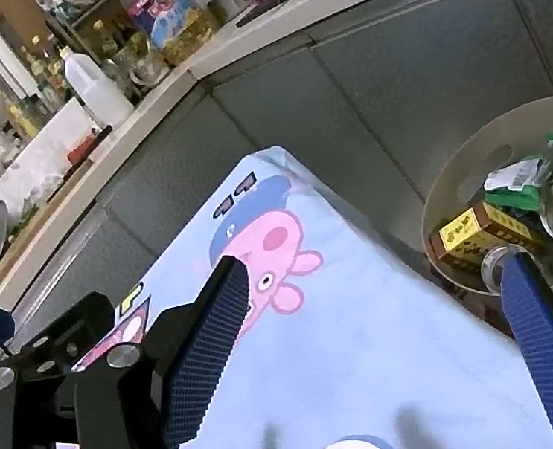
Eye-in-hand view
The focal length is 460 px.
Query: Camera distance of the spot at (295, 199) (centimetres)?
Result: 48.4
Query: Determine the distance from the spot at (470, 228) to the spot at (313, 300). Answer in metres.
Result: 0.137
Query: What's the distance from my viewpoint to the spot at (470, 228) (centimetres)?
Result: 33.4
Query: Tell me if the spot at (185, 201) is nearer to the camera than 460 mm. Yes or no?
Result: No.
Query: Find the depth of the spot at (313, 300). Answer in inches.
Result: 14.4
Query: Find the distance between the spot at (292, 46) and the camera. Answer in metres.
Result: 0.768
